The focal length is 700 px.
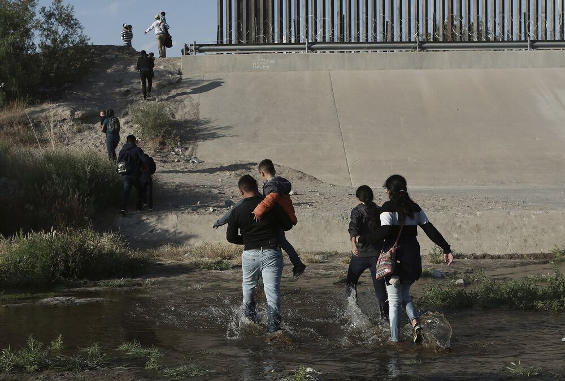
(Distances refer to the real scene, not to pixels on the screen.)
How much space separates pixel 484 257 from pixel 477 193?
492 centimetres

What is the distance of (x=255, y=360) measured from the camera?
6242mm

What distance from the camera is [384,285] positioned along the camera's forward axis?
7266 mm

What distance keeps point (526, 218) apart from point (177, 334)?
8.28m

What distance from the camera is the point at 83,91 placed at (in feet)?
82.2

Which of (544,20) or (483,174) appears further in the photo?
(544,20)

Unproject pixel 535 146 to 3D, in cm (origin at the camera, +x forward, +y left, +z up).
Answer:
(2136, -768, 134)

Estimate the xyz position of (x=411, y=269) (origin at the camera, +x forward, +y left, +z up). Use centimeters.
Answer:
(655, -120, -74)

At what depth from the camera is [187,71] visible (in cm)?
2600

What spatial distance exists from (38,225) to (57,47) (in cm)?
1505

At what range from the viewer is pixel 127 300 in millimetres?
9062

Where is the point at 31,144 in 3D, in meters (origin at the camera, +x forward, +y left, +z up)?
(21.34, 7.61, 1.41)

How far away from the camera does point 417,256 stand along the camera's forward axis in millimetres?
6621

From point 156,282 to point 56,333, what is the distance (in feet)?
10.7

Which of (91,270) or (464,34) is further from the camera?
(464,34)

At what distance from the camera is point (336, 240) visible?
1303 cm

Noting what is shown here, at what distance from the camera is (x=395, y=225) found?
6.52 m

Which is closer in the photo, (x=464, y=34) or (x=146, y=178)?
(x=146, y=178)

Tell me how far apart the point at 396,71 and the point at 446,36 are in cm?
357

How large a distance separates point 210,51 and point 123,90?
3.73 m

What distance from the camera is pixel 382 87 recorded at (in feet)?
80.8

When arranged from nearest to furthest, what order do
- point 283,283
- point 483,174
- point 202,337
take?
point 202,337, point 283,283, point 483,174

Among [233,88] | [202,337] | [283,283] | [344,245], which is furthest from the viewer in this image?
[233,88]
